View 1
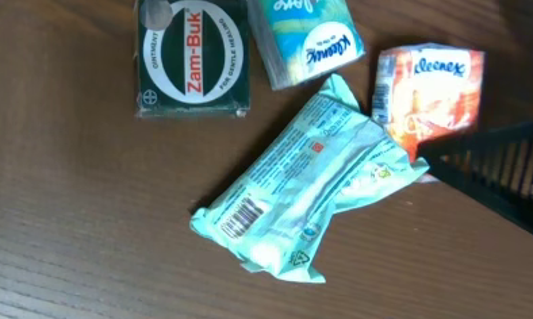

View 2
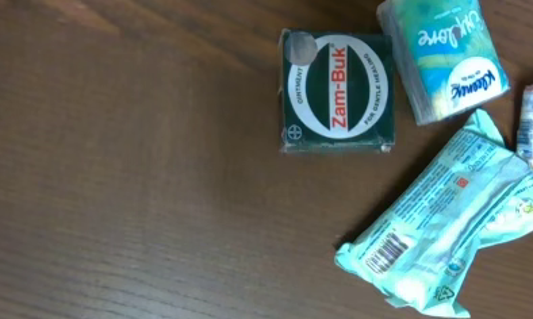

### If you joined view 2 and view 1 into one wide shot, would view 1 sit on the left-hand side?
no

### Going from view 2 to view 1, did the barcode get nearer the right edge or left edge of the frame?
left edge

